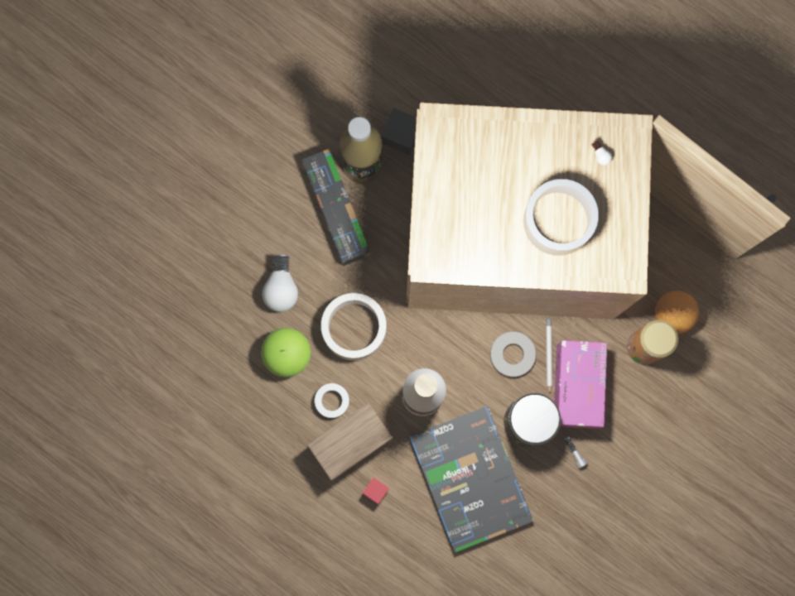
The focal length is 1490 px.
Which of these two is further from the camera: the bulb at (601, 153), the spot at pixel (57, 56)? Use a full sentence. Of the two, the bulb at (601, 153) and the spot at pixel (57, 56), the farther is the spot at pixel (57, 56).
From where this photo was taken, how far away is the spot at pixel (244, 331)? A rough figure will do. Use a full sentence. The spot at pixel (244, 331) appears at a camera distance of 2.2 meters.
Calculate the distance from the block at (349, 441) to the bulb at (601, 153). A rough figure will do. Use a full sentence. distance from the block at (349, 441) to the bulb at (601, 153) is roughly 0.6 meters
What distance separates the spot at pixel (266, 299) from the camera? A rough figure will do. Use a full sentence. In this image, the depth of the spot at pixel (266, 299) is roughly 2.2 meters.
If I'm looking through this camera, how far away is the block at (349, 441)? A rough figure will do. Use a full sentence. Measured from the camera, the block at (349, 441) is 2.2 meters away.
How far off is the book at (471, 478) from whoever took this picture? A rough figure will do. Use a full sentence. The z-distance from the camera to the book at (471, 478) is 2.2 meters.
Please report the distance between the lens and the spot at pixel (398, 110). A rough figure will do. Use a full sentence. The distance from the camera to the spot at pixel (398, 110) is 2.2 meters.
